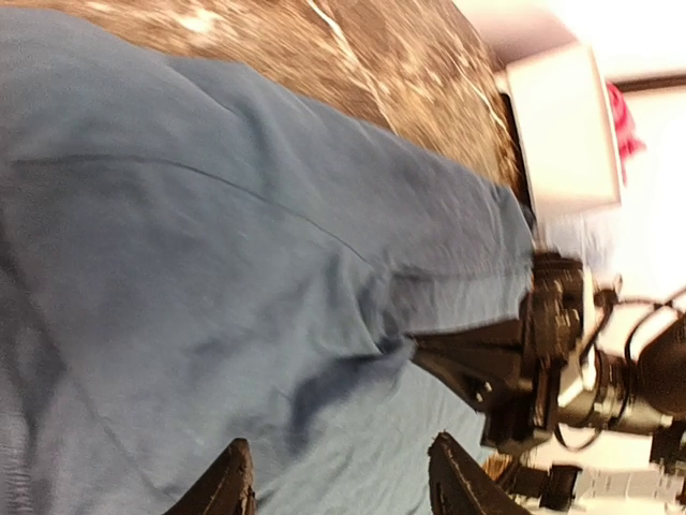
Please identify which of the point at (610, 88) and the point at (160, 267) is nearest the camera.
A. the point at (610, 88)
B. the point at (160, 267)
B
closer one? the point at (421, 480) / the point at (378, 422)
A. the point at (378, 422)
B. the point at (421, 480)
A
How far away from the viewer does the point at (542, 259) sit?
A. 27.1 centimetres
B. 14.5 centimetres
B
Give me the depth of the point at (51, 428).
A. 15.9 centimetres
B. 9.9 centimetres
B
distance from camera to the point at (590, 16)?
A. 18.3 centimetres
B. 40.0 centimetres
B
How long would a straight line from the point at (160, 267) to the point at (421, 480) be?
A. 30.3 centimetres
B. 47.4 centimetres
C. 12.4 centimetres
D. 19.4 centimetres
A
